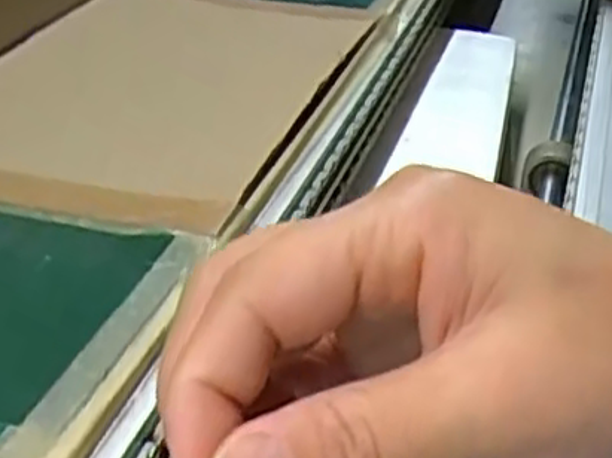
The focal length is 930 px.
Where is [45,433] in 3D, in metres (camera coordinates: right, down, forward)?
(-0.081, 0.064, 0.301)

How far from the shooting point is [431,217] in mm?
179

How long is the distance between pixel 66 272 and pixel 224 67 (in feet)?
0.949

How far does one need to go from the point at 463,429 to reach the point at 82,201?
0.288 meters

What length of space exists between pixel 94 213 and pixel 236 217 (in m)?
0.062

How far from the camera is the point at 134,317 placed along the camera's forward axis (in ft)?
1.138

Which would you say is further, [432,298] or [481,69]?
[481,69]

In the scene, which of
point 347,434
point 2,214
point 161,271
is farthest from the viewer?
point 2,214

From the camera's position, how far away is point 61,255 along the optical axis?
0.390m

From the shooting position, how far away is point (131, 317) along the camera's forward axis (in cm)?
34.6

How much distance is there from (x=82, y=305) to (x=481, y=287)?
0.214 m

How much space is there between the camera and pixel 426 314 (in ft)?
0.605

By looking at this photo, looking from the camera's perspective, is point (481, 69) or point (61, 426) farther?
point (481, 69)

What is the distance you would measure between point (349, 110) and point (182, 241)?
0.167 m

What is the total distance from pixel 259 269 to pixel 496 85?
0.528 meters

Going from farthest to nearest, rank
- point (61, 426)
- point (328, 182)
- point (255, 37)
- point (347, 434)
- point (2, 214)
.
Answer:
1. point (255, 37)
2. point (328, 182)
3. point (2, 214)
4. point (61, 426)
5. point (347, 434)

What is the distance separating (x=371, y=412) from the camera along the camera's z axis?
168 millimetres

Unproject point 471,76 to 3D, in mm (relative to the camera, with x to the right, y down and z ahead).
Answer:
(123, -114, 677)

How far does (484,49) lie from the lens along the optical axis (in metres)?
0.728

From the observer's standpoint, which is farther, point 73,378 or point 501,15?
point 501,15

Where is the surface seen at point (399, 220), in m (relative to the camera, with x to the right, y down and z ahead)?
(0.018, -0.002, 0.180)

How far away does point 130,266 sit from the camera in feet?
1.240

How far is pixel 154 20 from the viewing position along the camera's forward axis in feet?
2.120
